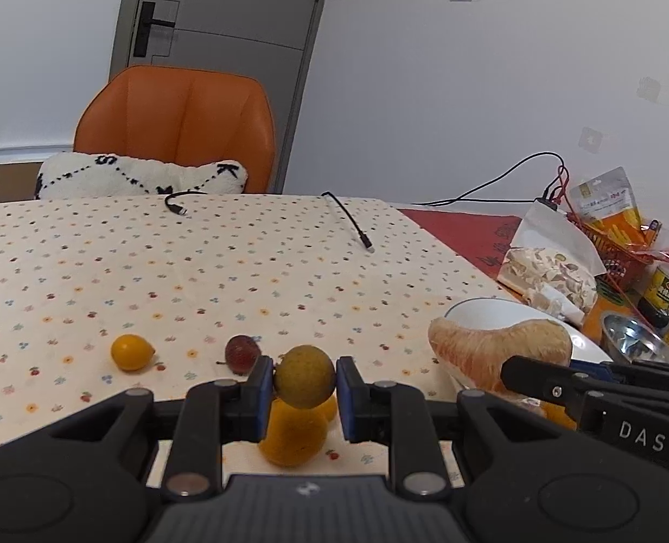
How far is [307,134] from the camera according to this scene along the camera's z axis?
1.76m

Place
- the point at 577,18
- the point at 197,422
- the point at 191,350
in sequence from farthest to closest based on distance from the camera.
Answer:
the point at 577,18, the point at 191,350, the point at 197,422

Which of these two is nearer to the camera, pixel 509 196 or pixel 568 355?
pixel 568 355

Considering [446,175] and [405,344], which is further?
[446,175]

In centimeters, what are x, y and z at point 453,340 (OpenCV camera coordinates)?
(7.0, 4.0, 22.7)

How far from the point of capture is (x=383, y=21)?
1.28 metres

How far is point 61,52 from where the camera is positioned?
1.11 m

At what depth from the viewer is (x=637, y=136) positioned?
0.66 meters

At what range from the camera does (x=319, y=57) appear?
1.63 m

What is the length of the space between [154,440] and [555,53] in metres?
1.10

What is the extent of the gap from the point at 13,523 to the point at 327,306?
32.5 centimetres

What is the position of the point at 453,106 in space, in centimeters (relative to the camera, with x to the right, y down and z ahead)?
(36.0, -48.7, 109.2)

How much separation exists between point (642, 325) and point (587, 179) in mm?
529

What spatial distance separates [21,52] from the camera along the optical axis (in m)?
1.00

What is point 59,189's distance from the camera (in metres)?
0.67

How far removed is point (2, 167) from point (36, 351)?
146.0 cm

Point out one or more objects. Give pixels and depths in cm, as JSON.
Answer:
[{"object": "round olive-brown fruit", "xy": [304, 375], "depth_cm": 14.2}]

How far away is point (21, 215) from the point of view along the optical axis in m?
0.36
